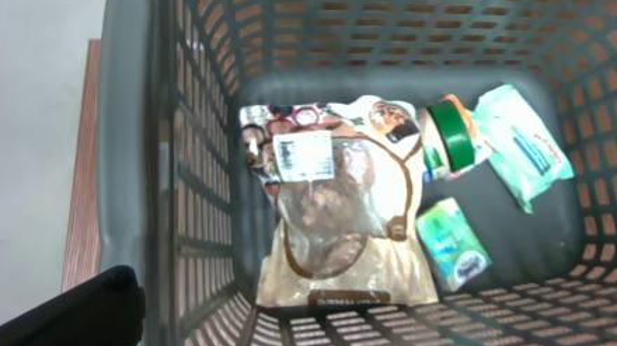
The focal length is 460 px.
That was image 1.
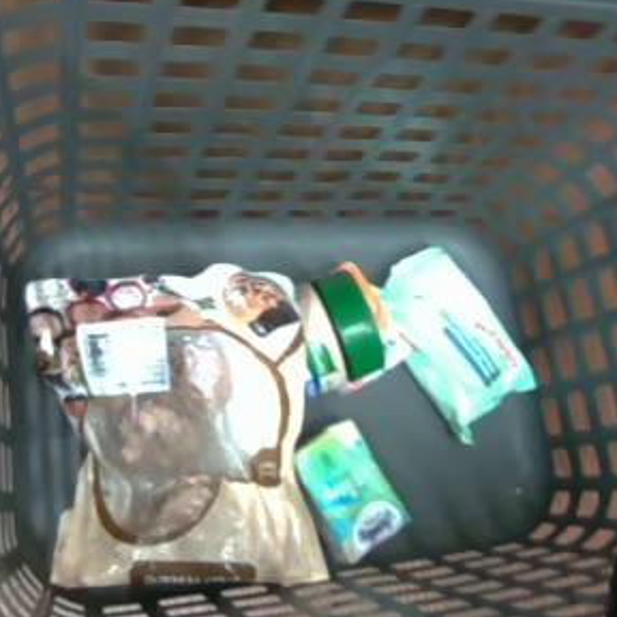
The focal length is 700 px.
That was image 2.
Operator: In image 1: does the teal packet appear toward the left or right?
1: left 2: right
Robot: 2
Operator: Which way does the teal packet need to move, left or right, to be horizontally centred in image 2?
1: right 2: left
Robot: 2
